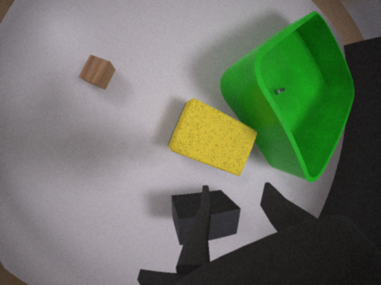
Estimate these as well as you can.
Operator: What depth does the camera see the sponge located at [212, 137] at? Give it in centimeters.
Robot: approx. 18.0 cm
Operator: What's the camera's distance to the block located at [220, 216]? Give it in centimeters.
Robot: approx. 16.6 cm
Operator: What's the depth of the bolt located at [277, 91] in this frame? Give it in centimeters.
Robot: approx. 22.3 cm
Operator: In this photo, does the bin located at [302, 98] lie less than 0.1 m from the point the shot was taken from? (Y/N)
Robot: N
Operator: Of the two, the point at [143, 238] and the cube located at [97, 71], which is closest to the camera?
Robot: the cube located at [97, 71]
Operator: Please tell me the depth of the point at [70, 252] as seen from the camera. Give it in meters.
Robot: approx. 0.181 m
